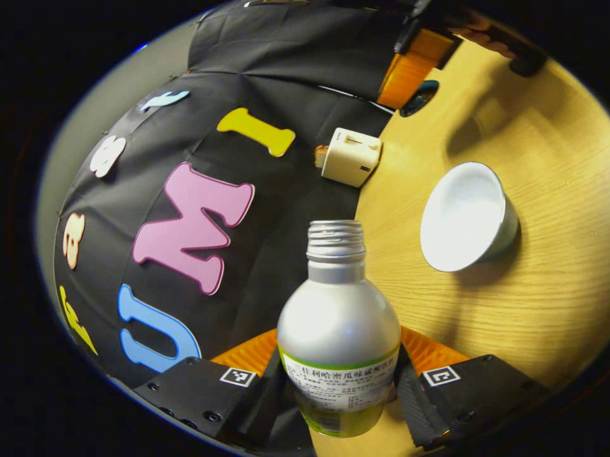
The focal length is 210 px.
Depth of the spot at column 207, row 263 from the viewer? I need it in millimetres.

I'd say 472 millimetres.

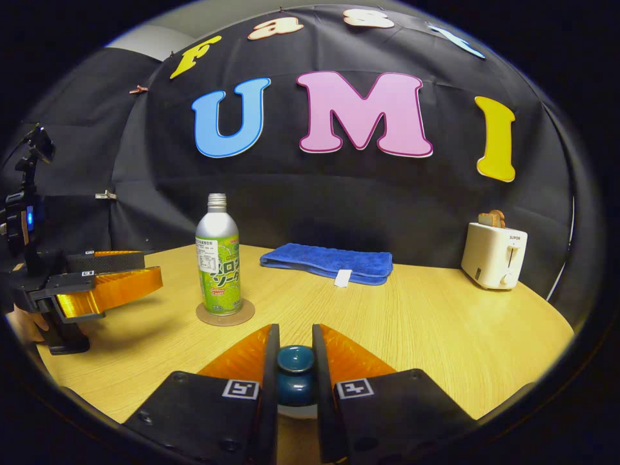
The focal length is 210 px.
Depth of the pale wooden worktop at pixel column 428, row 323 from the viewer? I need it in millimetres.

I'd say 273 millimetres.

